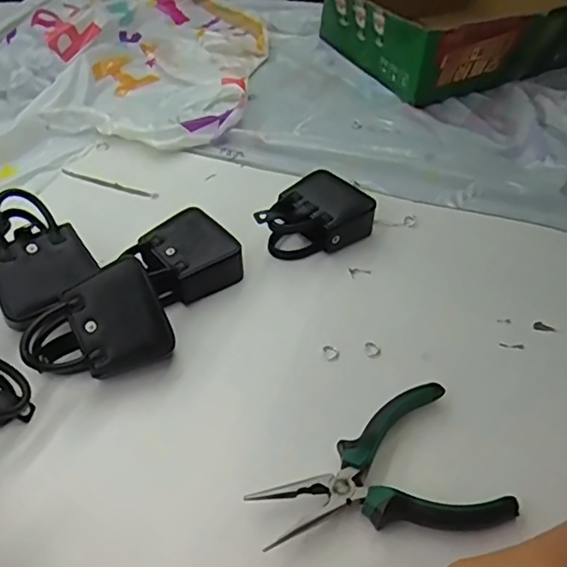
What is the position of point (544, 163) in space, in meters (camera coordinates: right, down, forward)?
(0.283, -0.130, 0.623)

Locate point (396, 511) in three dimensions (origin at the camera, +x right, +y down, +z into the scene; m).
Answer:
(0.067, 0.136, 0.343)

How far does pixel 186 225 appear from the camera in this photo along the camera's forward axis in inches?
19.42

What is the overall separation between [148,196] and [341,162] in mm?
206

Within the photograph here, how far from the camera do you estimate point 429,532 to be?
0.342 meters

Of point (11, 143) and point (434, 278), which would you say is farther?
point (11, 143)

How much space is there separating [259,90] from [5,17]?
37.4 centimetres

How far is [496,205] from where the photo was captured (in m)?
0.577

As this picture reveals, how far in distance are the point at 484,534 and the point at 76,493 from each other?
255mm

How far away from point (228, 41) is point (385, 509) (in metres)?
0.664

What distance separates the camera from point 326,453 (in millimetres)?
387

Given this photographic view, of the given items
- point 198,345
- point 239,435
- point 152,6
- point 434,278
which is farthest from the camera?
point 152,6

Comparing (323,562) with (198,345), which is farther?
(198,345)

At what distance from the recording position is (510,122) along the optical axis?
0.685 m

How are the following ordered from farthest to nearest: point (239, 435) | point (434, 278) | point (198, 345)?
point (434, 278) → point (198, 345) → point (239, 435)

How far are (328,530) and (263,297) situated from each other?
19.4 centimetres

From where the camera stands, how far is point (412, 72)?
26.99 inches

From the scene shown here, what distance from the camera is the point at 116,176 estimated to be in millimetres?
602

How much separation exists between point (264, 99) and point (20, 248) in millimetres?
422

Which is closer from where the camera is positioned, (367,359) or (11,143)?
(367,359)

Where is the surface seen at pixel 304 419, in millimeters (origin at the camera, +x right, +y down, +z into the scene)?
(15, 95, 401)

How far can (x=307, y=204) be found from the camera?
0.519 metres

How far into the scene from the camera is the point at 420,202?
22.57 inches
